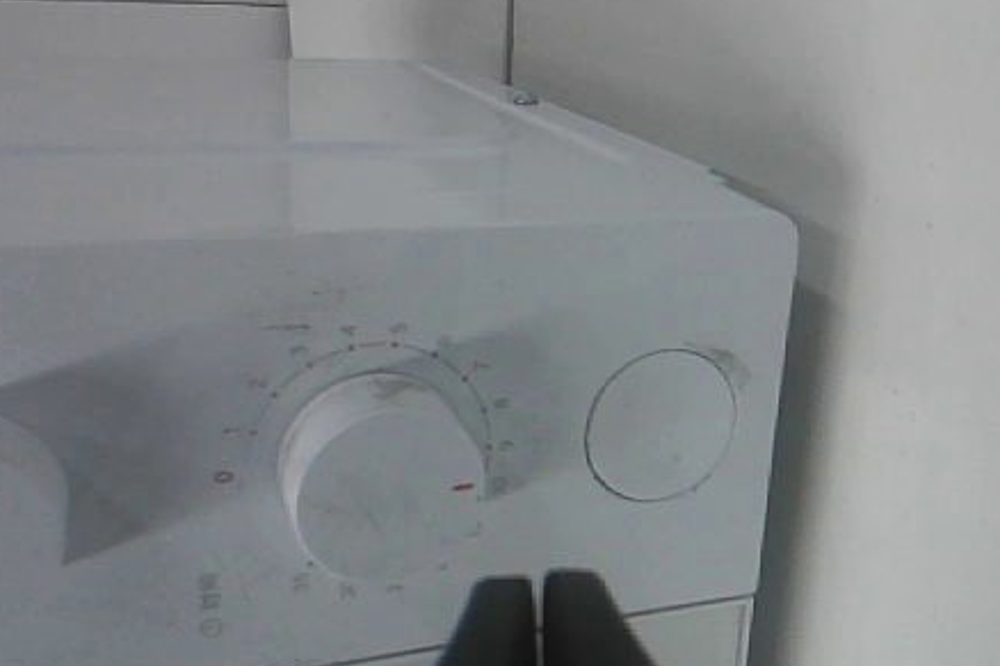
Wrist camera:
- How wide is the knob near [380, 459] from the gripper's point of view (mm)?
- ~37 mm.
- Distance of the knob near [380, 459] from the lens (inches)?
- ~8.2 in.
